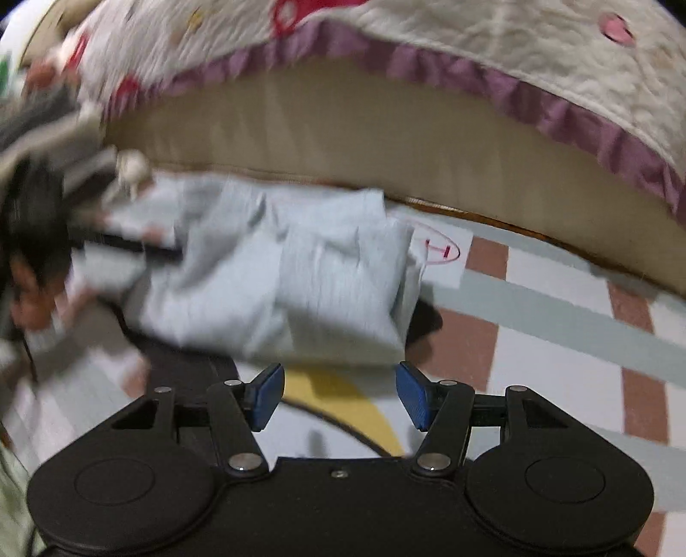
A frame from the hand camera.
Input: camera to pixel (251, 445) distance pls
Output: Close to 6.2 centimeters.
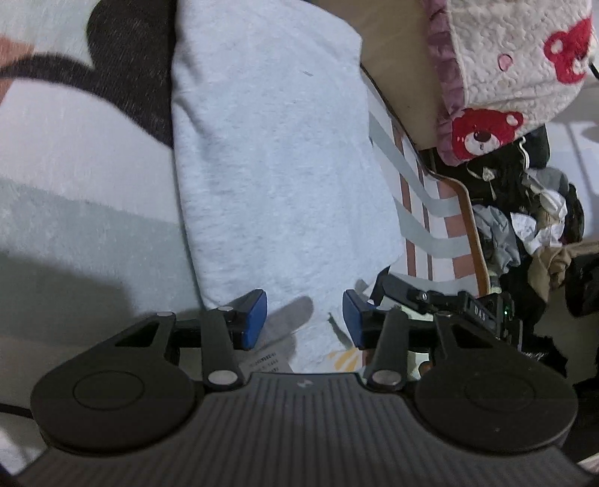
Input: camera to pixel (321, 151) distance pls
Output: Close to 22.3 centimeters.
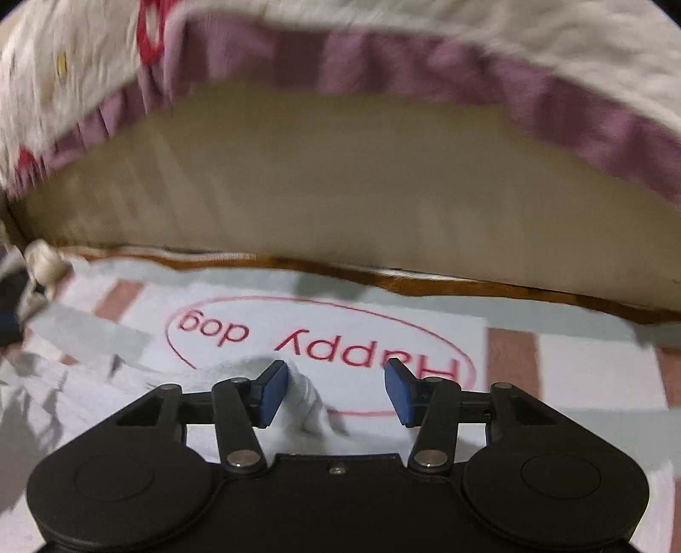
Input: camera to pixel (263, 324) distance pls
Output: Close to 26.5 centimeters.
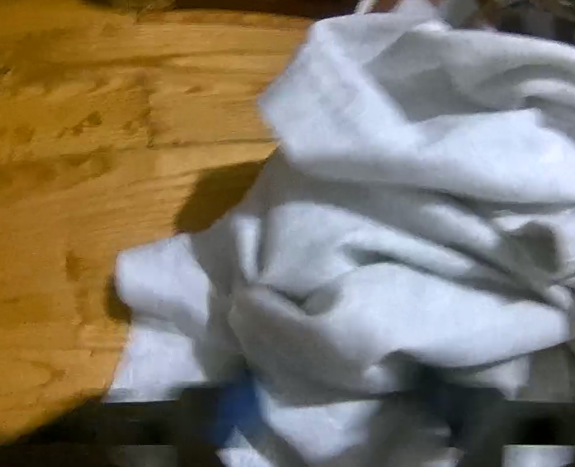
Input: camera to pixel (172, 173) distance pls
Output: Close to 21.7 centimeters.
